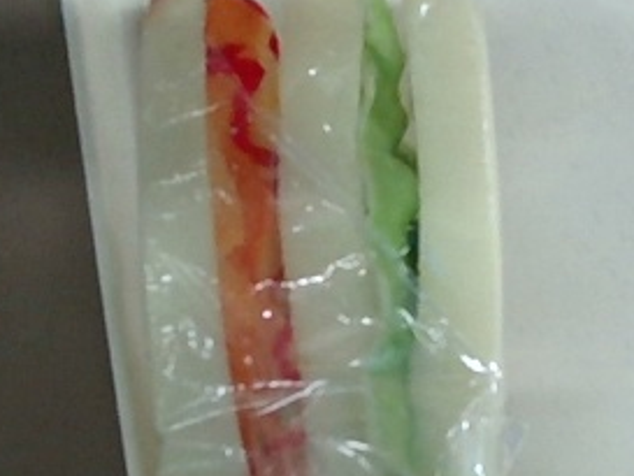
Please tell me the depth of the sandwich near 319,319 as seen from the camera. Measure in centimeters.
I'd say 12.0 centimeters.

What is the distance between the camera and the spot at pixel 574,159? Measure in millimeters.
It's roughly 184 millimeters from the lens.

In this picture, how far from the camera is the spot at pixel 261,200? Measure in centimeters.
12.6 centimeters or so.

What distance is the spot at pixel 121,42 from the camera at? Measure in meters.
0.181 meters from the camera.

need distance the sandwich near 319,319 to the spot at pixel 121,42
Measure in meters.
About 0.086 meters.

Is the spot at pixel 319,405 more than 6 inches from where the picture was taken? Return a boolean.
False

